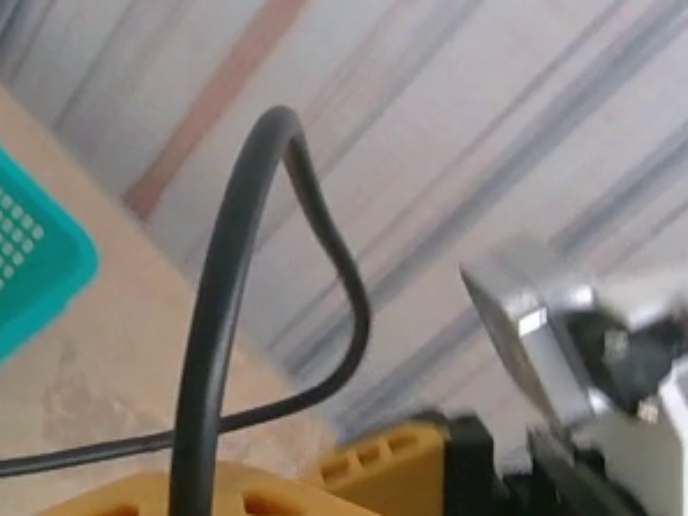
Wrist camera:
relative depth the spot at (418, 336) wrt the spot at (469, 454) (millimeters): 530
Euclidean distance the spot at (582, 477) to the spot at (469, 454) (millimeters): 38
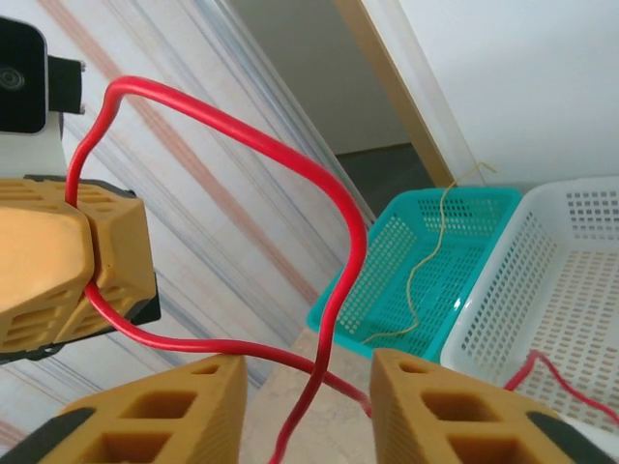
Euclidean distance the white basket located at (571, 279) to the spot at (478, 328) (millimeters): 177
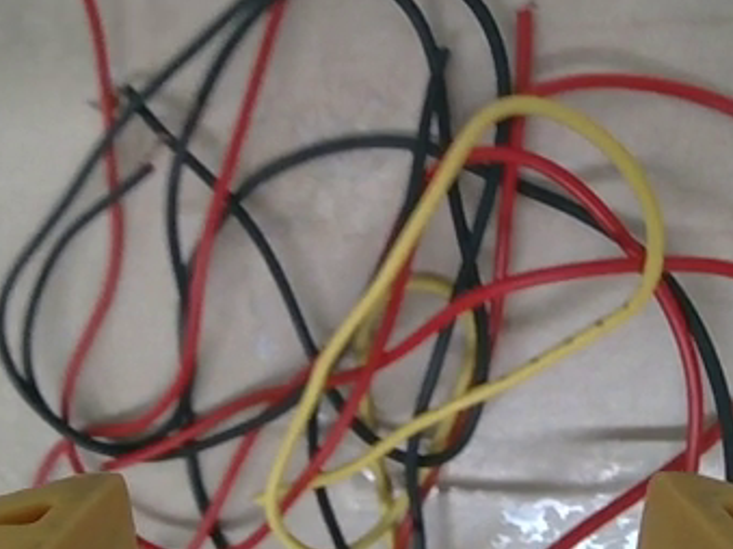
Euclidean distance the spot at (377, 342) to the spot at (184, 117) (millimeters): 82
